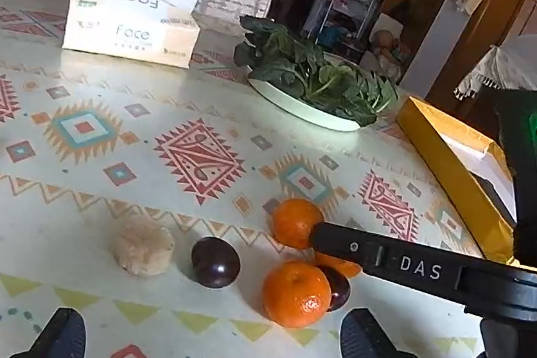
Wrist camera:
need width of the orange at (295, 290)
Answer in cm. 3.5 cm
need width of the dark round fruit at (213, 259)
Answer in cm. 2.5 cm
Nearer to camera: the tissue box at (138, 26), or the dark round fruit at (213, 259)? The dark round fruit
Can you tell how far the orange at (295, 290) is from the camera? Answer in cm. 19.1 cm
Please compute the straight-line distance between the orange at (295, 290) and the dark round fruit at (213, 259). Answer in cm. 4.5 cm
